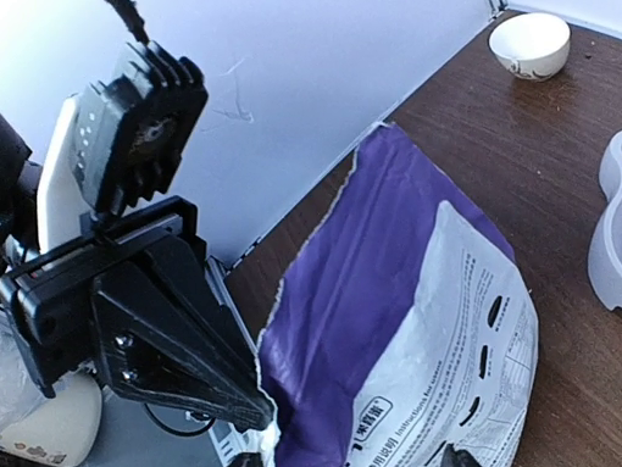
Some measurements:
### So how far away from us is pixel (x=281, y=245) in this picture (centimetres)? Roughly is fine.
62 centimetres

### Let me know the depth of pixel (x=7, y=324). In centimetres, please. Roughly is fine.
55 centimetres

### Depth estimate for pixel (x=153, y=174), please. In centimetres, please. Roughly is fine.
14 centimetres

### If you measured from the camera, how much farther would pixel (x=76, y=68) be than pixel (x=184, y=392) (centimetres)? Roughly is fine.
30 centimetres

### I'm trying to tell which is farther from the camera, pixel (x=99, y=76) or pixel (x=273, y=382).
pixel (x=99, y=76)

